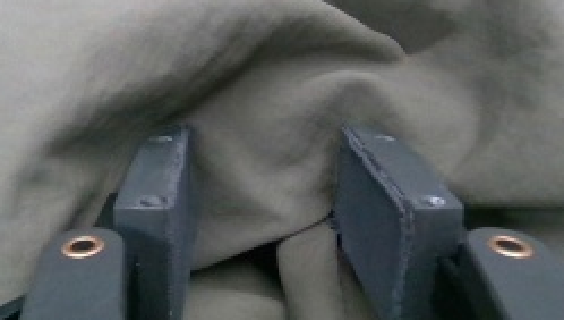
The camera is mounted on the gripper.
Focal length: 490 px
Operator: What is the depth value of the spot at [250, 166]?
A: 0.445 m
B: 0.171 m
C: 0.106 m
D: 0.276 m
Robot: C: 0.106 m
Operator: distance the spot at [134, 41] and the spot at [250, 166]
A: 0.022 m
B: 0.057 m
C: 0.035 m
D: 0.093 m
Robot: C: 0.035 m
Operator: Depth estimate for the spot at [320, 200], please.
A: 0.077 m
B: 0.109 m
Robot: B: 0.109 m
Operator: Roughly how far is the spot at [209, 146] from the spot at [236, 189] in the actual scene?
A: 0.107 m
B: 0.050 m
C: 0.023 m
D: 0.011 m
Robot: D: 0.011 m
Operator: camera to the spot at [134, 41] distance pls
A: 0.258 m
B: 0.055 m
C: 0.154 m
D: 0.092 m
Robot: D: 0.092 m
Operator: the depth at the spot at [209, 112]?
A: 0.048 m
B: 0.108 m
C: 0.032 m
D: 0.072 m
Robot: B: 0.108 m
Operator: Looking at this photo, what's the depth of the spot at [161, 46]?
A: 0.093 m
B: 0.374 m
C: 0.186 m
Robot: A: 0.093 m
